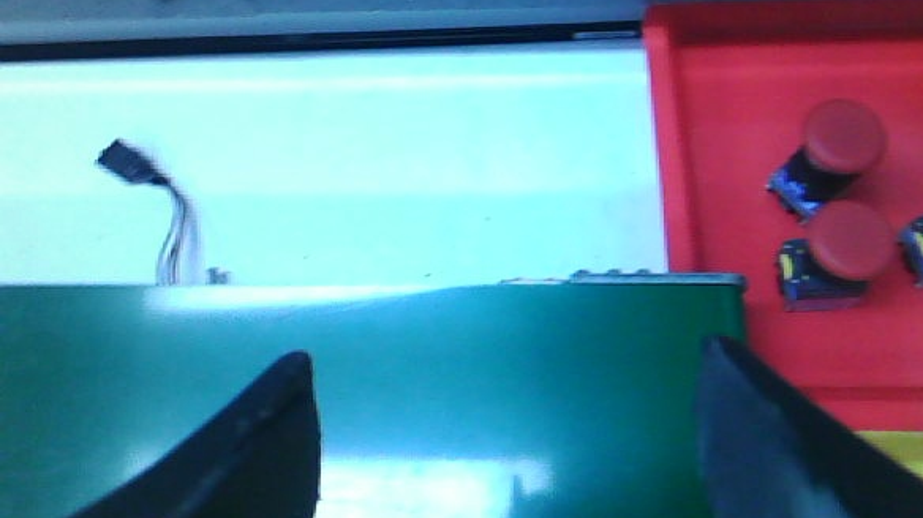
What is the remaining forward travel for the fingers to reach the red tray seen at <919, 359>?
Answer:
about 0.231 m
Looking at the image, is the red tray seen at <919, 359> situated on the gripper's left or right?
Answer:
right
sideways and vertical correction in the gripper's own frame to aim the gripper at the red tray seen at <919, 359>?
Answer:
0.204 m right / 0.142 m down
